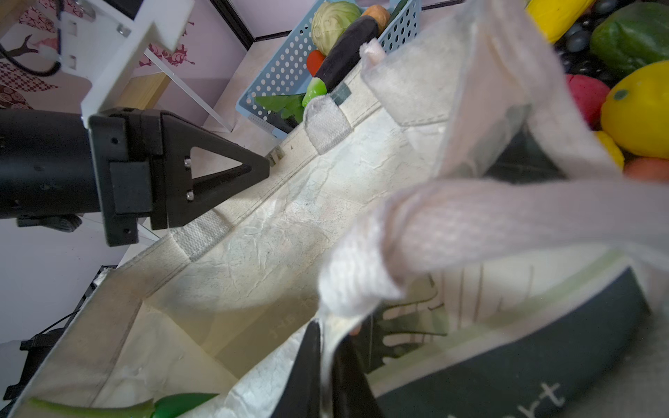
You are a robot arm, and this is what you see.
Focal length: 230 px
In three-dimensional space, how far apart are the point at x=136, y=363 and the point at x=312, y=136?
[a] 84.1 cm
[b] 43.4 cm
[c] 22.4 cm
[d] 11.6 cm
[c]
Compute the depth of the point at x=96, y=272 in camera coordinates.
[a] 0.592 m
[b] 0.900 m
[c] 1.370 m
[a]
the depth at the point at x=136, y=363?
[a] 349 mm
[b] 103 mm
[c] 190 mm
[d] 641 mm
[c]
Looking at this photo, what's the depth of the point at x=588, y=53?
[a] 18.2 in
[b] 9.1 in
[b]
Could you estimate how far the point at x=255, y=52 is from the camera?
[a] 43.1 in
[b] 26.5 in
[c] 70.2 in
[b]
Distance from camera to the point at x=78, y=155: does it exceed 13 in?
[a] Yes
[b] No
[b]
